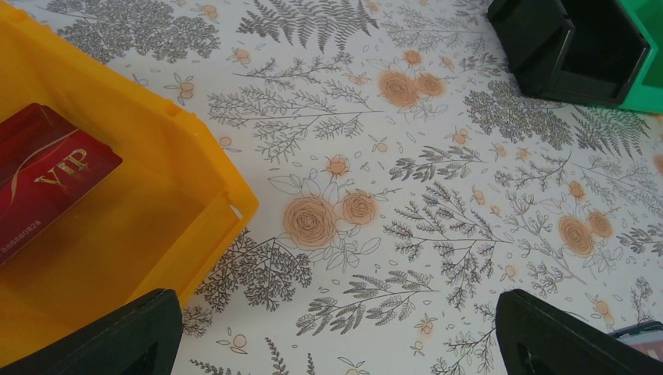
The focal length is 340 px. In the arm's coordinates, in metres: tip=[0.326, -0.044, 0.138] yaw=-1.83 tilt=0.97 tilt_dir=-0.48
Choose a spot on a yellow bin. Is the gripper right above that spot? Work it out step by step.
Yellow bin: at (139, 240)
Spot straight below the gripper: (277, 341)
Error right in the image ~ -0.090 m
Error up in the image ~ 0.055 m
Image right, in the arm's axes = (cos(yaw), sin(yaw)) = (cos(-1.83), sin(-1.83)) = (-0.256, -0.967)
Image up, in the arm's axes = (-sin(yaw), cos(yaw)) = (0.967, -0.256)
Move = error right * image right + error up * image up = -0.090 * (-0.256, -0.967) + 0.055 * (0.967, -0.256) = (0.076, 0.073) m
Goal = tip + move = (0.326, -0.044) + (0.076, 0.073) = (0.402, 0.029) m
Distance to move = sqrt(0.076**2 + 0.073**2) = 0.105 m
Lined up (within 0.02 m)? 0.105 >= 0.02, so no
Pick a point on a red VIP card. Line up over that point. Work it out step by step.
Red VIP card: at (56, 162)
Spot straight below the gripper: (277, 341)
Error right in the image ~ -0.139 m
Error up in the image ~ 0.091 m
Image right, in the arm's axes = (cos(yaw), sin(yaw)) = (cos(-1.83), sin(-1.83)) = (-0.256, -0.967)
Image up, in the arm's axes = (-sin(yaw), cos(yaw)) = (0.967, -0.256)
Move = error right * image right + error up * image up = -0.139 * (-0.256, -0.967) + 0.091 * (0.967, -0.256) = (0.124, 0.111) m
Goal = tip + move = (0.326, -0.044) + (0.124, 0.111) = (0.450, 0.067) m
Distance to move = sqrt(0.124**2 + 0.111**2) = 0.166 m
Lined up before moving (within 0.02 m)? 0.166 >= 0.02, so no
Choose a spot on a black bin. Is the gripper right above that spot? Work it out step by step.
Black bin: at (549, 35)
Spot straight below the gripper: (277, 341)
Error right in the image ~ 0.257 m
Error up in the image ~ 0.293 m
Image right, in the arm's axes = (cos(yaw), sin(yaw)) = (cos(-1.83), sin(-1.83)) = (-0.256, -0.967)
Image up, in the arm's axes = (-sin(yaw), cos(yaw)) = (0.967, -0.256)
Move = error right * image right + error up * image up = 0.257 * (-0.256, -0.967) + 0.293 * (0.967, -0.256) = (0.218, -0.324) m
Goal = tip + move = (0.326, -0.044) + (0.218, -0.324) = (0.544, -0.368) m
Distance to move = sqrt(0.218**2 + (-0.324)**2) = 0.391 m
Lined up (within 0.02 m)? 0.391 >= 0.02, so no
